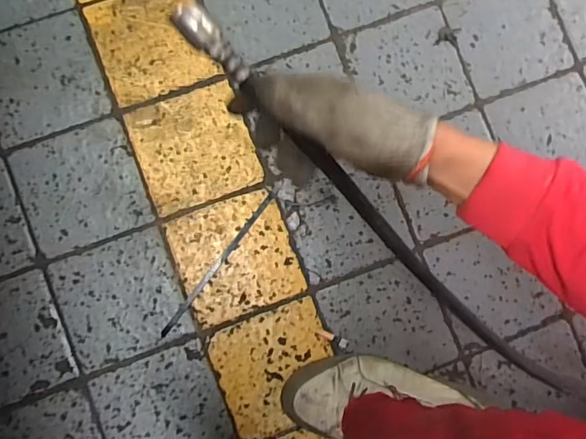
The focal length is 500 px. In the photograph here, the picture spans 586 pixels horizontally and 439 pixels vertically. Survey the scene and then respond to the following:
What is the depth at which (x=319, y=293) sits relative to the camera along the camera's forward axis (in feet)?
2.15

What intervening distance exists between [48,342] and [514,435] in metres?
0.54

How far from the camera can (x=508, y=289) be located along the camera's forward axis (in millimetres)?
655

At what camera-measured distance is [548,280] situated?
391 millimetres

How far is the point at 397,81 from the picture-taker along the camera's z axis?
2.217ft

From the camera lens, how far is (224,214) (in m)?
0.66

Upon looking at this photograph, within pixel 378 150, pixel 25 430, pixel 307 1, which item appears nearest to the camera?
pixel 378 150

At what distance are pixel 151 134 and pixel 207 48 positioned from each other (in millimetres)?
308

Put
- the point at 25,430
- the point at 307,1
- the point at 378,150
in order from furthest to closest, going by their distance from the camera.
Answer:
the point at 307,1
the point at 25,430
the point at 378,150

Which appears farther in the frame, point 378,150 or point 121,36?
point 121,36

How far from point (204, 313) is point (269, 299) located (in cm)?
8.3

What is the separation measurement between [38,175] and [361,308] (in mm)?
438

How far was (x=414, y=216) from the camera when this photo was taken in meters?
0.67

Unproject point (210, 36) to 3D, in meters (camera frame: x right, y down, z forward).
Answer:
(-0.061, -0.136, 0.377)

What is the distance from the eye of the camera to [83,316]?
2.094ft

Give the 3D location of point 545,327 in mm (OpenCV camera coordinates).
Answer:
(335, 143, 650)

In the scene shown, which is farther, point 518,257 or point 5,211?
point 5,211

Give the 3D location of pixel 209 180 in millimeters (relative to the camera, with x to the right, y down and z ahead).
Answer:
(-107, -51, 661)

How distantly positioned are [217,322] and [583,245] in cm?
43.6

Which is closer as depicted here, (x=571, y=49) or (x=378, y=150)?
(x=378, y=150)

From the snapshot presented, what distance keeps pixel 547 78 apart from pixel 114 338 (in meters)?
0.67

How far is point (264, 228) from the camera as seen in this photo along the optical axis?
2.164ft

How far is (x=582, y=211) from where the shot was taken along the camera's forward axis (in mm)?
356
